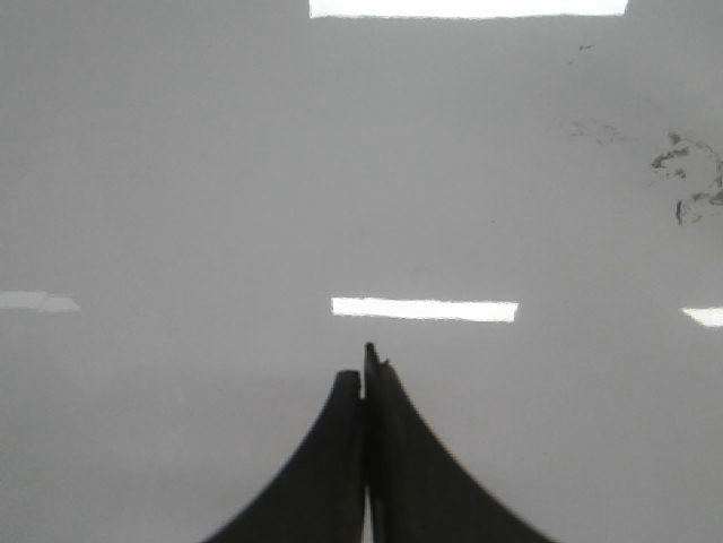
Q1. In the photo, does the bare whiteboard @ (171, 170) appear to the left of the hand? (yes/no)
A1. yes

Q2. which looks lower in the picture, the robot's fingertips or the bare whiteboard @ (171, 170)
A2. the robot's fingertips

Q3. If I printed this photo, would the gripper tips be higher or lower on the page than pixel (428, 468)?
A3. higher

